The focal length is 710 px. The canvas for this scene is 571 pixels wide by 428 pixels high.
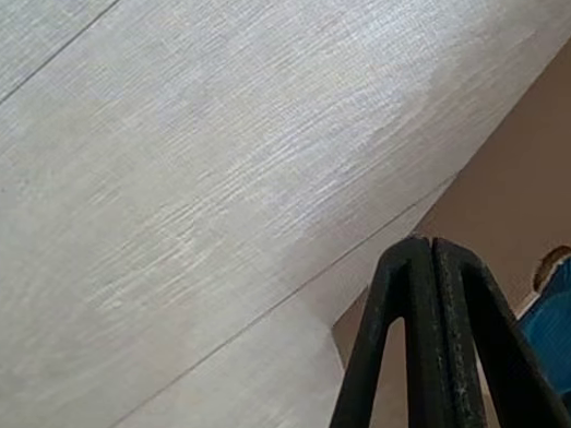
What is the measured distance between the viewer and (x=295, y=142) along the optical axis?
0.398m

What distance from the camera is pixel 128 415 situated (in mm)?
475

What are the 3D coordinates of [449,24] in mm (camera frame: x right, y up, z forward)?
(86, 99, 379)

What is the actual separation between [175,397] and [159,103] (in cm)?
20.2

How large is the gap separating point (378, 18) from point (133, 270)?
195mm

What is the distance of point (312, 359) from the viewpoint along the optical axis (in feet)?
1.563

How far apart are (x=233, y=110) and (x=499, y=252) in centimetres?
15.6

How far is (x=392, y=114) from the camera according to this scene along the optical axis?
0.399m

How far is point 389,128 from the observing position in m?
0.403

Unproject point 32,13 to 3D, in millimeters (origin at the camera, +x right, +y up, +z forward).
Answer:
(-113, 89, 350)

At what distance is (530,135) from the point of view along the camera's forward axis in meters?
0.381

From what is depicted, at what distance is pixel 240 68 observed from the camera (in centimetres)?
37.5

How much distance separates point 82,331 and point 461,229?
232mm

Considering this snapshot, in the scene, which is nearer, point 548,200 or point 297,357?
point 548,200

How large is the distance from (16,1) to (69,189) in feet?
0.310

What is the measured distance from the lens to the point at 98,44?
360 millimetres

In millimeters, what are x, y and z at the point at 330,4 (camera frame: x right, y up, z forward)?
(23, 102, 366)

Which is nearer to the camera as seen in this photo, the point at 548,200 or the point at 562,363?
the point at 548,200

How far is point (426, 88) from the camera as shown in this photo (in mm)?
394

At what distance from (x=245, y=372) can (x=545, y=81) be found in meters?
0.261
